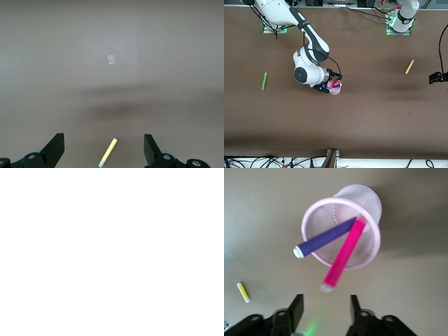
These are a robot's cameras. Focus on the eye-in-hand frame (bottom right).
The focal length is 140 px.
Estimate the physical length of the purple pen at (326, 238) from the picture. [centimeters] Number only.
7.2
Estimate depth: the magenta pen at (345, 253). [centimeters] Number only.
14.1
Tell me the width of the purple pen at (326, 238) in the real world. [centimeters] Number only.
1.2
